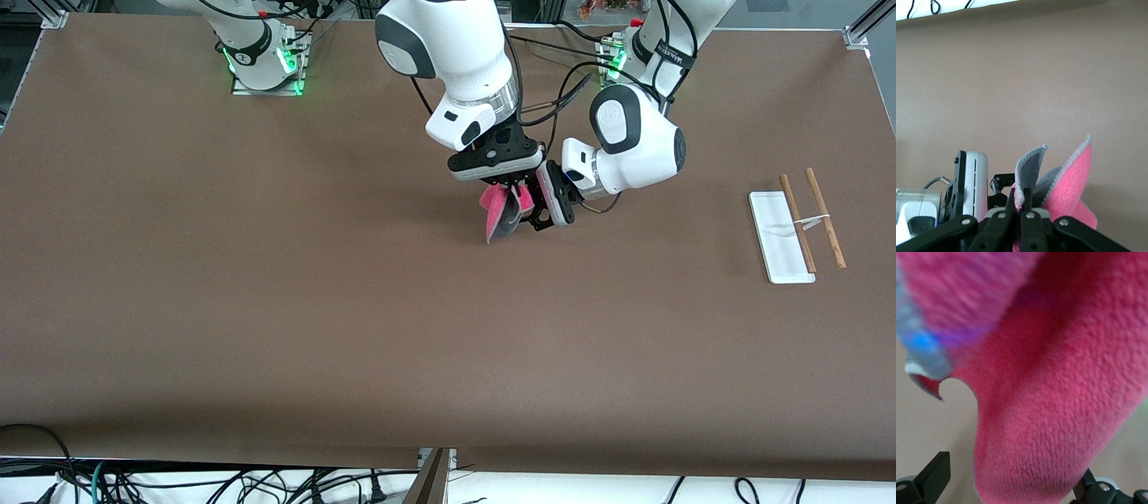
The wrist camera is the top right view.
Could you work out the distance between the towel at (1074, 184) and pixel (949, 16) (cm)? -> They're about 73.0 centimetres apart.
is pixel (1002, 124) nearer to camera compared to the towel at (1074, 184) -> no
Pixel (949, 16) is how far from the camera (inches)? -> It's 27.3 inches away.
